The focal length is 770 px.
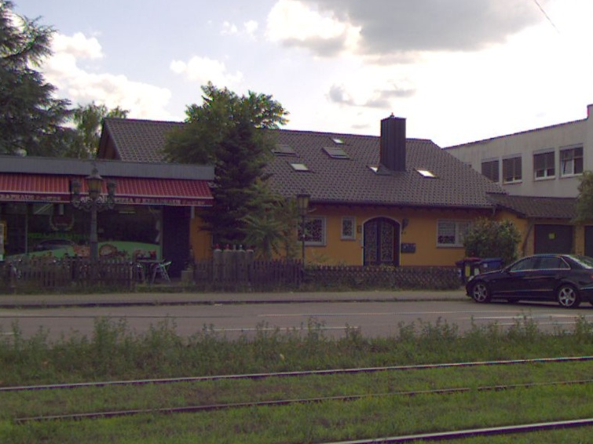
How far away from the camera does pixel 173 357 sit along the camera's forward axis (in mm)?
9159

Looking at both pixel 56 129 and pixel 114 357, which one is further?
pixel 56 129

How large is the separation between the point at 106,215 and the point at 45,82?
25221mm

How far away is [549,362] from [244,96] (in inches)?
872

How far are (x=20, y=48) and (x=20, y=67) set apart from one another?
351cm

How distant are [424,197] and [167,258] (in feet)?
40.9

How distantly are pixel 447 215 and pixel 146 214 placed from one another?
14.1 metres

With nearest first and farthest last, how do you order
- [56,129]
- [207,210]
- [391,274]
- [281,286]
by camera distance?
[281,286] < [391,274] < [207,210] < [56,129]

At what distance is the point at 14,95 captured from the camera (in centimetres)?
4984

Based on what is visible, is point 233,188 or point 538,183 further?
point 538,183

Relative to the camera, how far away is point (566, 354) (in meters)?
10.1

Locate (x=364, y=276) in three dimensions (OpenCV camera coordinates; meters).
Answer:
(2.32, 1.80, 26.57)

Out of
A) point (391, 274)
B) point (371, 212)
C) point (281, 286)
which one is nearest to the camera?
point (281, 286)

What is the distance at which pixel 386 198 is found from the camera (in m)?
34.3

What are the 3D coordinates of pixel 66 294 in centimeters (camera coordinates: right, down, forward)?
(-609, 186, 2066)

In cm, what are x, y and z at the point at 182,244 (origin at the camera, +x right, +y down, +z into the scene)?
(-424, 80, 2905)

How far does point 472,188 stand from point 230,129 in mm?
14030

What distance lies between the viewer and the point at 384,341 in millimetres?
10393

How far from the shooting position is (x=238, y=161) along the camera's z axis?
93.1 feet

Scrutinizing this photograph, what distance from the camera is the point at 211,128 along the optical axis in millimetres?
28426

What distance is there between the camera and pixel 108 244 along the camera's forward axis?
28.1m

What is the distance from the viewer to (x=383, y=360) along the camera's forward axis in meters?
9.43

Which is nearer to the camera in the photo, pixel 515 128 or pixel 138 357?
pixel 138 357
